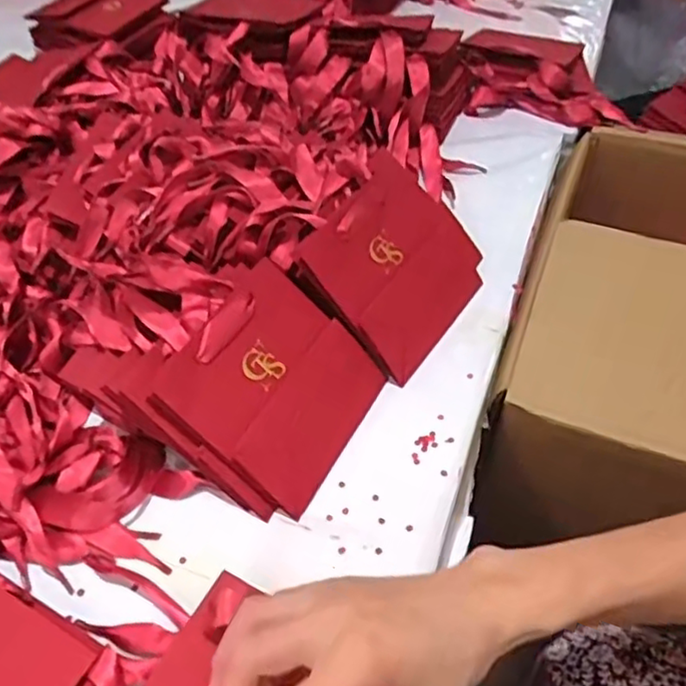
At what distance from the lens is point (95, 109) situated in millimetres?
678

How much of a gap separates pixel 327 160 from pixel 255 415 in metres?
0.234

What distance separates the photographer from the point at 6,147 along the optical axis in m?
0.626

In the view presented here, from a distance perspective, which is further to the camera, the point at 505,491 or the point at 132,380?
the point at 505,491

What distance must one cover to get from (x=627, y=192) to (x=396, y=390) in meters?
0.392

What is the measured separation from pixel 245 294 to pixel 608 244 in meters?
0.323

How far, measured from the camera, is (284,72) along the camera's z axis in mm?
751

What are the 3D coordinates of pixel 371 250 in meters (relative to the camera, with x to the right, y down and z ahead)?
(0.023, -0.074, 0.530)

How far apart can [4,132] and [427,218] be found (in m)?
0.410

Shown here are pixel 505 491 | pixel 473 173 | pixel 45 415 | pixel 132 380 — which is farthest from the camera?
pixel 473 173

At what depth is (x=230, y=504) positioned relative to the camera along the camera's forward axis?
0.464 m

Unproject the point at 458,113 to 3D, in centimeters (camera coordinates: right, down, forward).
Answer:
(13.3, -26.5, 75.9)

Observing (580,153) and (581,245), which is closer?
(581,245)

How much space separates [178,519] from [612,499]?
33.0 cm

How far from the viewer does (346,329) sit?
0.516 metres

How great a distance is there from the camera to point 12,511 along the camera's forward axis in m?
0.441

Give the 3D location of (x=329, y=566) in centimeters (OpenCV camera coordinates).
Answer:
(-0.9, 14.9, 43.7)

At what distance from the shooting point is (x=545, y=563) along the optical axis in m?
0.333

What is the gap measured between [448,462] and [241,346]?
173 millimetres

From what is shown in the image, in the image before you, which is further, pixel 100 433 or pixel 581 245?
pixel 581 245

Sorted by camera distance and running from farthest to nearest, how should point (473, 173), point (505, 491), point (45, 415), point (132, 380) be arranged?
point (473, 173)
point (505, 491)
point (45, 415)
point (132, 380)

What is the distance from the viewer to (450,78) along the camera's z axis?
0.770m

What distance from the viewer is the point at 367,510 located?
462mm
